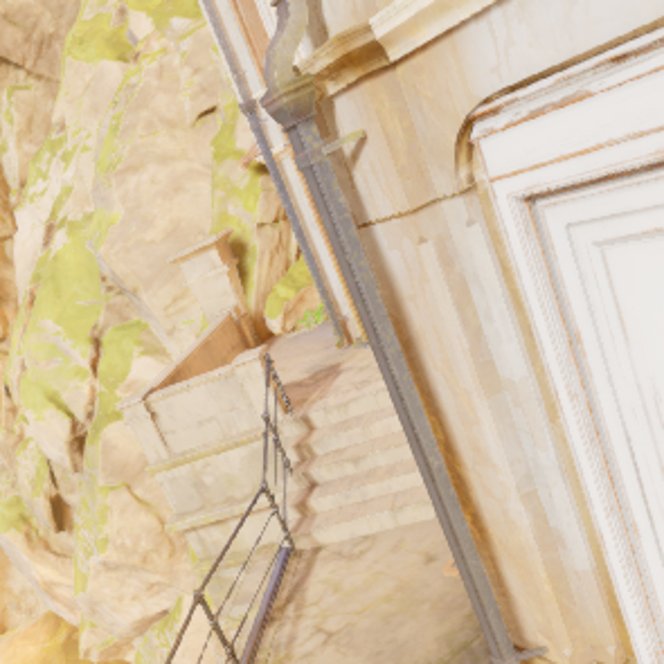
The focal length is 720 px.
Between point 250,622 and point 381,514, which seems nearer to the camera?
point 250,622

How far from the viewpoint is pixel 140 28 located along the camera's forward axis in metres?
18.4

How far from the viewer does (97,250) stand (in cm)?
1809

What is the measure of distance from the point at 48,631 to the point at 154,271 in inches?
553

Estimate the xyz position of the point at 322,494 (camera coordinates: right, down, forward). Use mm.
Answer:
(-147, 2175, 9368)

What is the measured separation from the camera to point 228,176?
1760 centimetres

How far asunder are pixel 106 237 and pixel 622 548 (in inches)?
622

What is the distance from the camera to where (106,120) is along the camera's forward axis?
62.1ft

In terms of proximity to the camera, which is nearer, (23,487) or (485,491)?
(485,491)

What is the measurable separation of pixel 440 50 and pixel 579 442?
2.21 metres

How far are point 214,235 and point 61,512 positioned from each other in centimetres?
1059

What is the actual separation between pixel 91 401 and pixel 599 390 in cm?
1708

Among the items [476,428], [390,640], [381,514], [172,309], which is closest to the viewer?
[476,428]

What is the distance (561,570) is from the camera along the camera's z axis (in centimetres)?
471

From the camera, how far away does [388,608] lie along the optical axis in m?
7.17

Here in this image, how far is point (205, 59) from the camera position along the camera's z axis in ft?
59.0

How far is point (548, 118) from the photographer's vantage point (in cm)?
363

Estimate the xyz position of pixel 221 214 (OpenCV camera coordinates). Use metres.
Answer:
(-2.75, -2.69, 17.75)

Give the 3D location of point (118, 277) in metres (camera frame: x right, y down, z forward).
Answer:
(-5.51, -1.30, 18.19)

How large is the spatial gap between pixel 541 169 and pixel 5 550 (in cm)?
2442

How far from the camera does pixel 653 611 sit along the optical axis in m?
4.53

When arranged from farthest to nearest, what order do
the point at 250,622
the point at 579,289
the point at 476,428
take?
1. the point at 250,622
2. the point at 476,428
3. the point at 579,289

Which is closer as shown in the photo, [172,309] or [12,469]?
[172,309]
